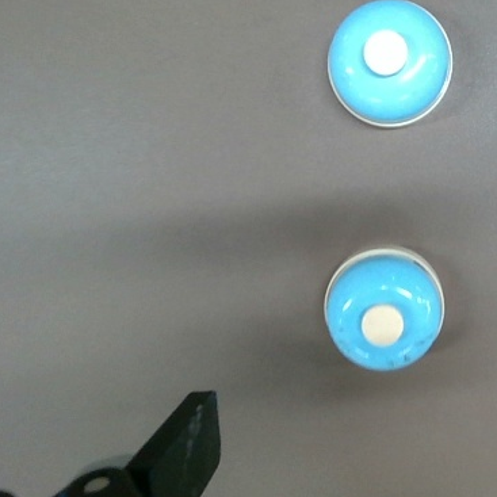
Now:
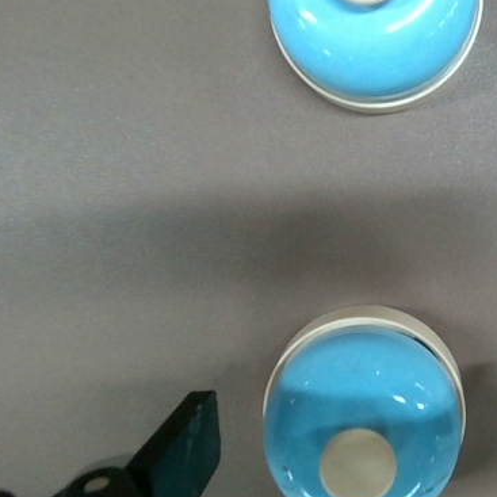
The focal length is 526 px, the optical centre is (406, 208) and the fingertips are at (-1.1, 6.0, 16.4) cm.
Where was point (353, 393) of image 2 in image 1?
[379, 288]
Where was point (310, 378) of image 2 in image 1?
[354, 281]
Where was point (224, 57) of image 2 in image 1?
[299, 95]
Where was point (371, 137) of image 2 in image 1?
[388, 142]
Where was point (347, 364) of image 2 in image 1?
[375, 273]
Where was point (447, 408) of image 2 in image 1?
[432, 298]
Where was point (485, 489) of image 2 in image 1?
[452, 356]
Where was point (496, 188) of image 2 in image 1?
[463, 173]
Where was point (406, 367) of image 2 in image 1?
[409, 276]
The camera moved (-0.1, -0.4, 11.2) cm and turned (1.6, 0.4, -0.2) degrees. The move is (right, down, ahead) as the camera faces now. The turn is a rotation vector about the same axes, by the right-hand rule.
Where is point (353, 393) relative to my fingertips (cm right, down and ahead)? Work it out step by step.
Match in image 1: (379, 288)
Lens distortion: small
With the camera's turn undone = (379, 288) rotated by (-1.6, -0.4, 0.2) degrees = (375, 303)
Disparity in y = 303 - 393 = -90 px
Pixels from centre = 303 - 208 = 95 px
Depth = (focal length * move down - pixels from centre * move ahead) / disparity = (526 * (-0.4) - 95 * 11.2) / (-90) = (-210.4 - 1064) / (-90) = -1274.4 / (-90) = 14.2 cm
Right of the camera = (x - centre x) * depth / focal length = (353 - 406) * 14.2 / 526 = -1.4 cm
Down from the camera = (y - centre y) * depth / focal length = (393 - 208) * 14.2 / 526 = 5.0 cm
From the fingertips = (right, down, depth) - fingertips = (-1.4, 5.0, 14.2) - (-1.1, 6.0, 16.4) = (-0.3, -1.0, -2.2) cm
Between the fingers? maybe
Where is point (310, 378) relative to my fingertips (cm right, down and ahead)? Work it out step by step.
Match in image 1: (354, 281)
Lens distortion: small
With the camera's turn undone = (354, 281) rotated by (-1.6, -0.4, 0.2) degrees = (350, 296)
Disparity in y = 296 - 378 = -82 px
Pixels from centre = 296 - 208 = 88 px
Depth = (focal length * move down - pixels from centre * move ahead) / disparity = (526 * (-0.4) - 88 * 11.2) / (-82) = (-210.4 - 985.6) / (-82) = -1196 / (-82) = 14.6 cm
Right of the camera = (x - centre x) * depth / focal length = (310 - 406) * 14.6 / 526 = -2.7 cm
Down from the camera = (y - centre y) * depth / focal length = (378 - 208) * 14.6 / 526 = 4.7 cm
From the fingertips = (right, down, depth) - fingertips = (-2.7, 4.7, 14.6) - (-1.1, 6.0, 16.4) = (-1.6, -1.3, -1.8) cm
Between the fingers? maybe
